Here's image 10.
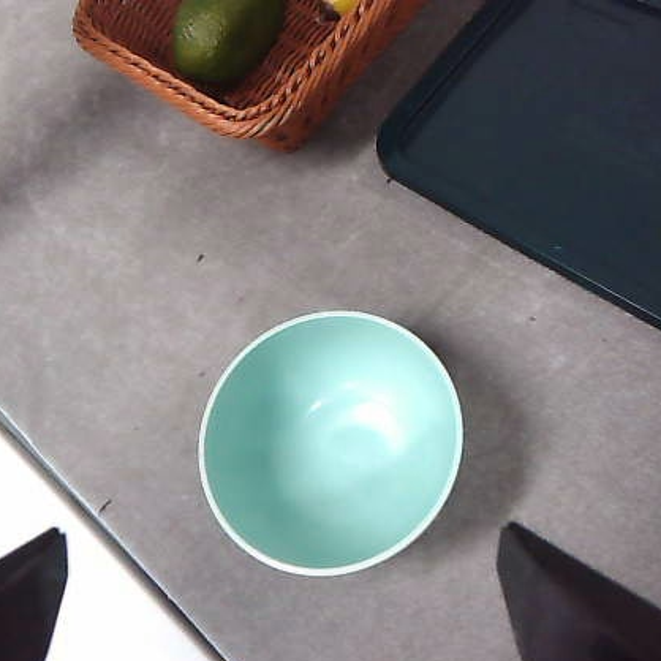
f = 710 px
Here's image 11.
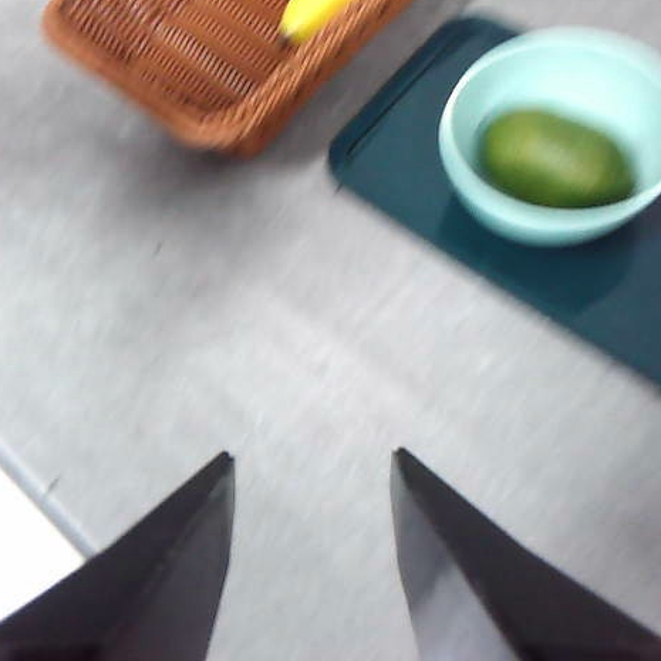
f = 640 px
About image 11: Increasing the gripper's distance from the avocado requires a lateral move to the left.
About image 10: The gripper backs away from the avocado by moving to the right.
